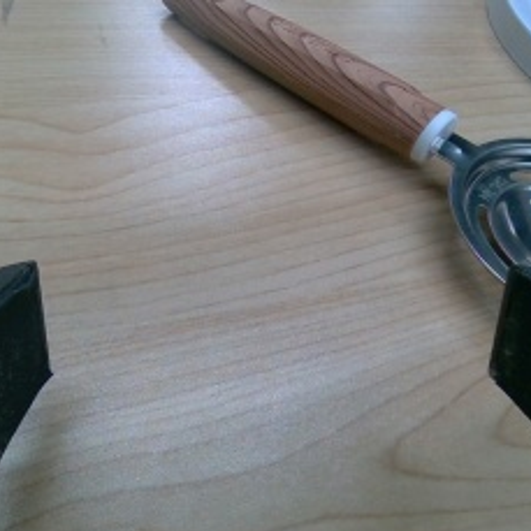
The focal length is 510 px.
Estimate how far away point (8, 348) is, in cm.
7.9
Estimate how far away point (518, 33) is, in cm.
21.2
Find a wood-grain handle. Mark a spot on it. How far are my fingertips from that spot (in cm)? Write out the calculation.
Where the fingertips would meet: at (261, 311), depth ≈ 11.4 cm
Wood-grain handle: at (348, 86), depth ≈ 16.0 cm
Ahead = object depth − fingertip depth = 16.0 − 11.4 = 4.6 cm
Right of the fingertips ≈ 3.2 cm
Down from the fingertips ≈ -6.8 cm
Distance = √(ahead² + right² + down²) = √(4.6² + 3.2² + (-6.8)²) = 8.8 cm
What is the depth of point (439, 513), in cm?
10.4
